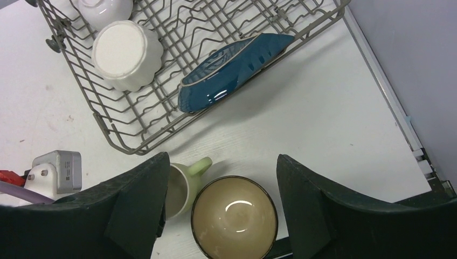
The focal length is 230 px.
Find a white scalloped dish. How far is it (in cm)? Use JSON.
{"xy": [127, 54], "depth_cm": 42.8}
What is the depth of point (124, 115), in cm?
47.3
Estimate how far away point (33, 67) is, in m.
0.535
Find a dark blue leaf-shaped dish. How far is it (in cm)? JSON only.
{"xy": [232, 70], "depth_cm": 32.3}
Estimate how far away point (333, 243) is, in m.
0.071
